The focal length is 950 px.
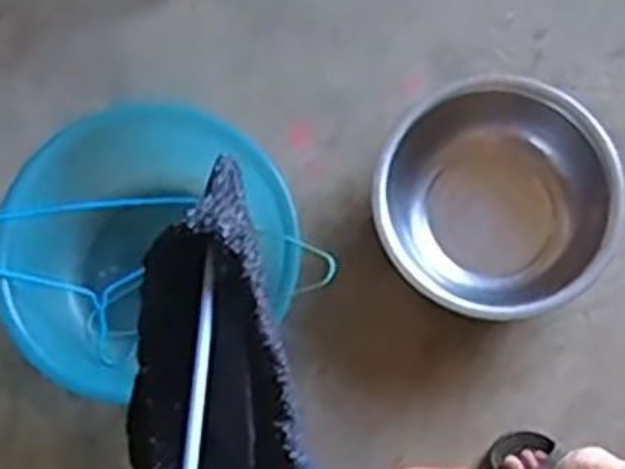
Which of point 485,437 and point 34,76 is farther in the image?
point 34,76

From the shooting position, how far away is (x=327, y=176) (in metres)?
1.48

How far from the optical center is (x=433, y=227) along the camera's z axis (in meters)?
1.44

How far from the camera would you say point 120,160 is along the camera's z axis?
4.455 ft

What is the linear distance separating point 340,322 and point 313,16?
487mm

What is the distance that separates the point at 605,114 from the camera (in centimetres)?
149.2

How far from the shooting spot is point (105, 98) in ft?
5.01

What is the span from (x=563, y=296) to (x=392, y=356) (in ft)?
0.96

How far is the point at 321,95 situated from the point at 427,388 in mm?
495

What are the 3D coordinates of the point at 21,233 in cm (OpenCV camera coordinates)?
(-39.4, 0.0, 134.1)

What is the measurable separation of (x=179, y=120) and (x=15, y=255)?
289mm

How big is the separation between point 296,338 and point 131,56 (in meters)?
0.51

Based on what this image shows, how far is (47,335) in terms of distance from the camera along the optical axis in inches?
51.64

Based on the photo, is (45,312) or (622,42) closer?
(45,312)

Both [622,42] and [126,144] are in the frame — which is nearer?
[126,144]

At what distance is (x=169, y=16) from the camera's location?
5.020 ft

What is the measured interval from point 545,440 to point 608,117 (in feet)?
1.74

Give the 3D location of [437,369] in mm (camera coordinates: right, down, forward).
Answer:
(188, 203, 1414)

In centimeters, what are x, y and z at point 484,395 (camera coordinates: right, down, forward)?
(25.3, 23.7, 137.5)

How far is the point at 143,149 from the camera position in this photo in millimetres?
1356

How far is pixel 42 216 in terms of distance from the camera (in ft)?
4.44
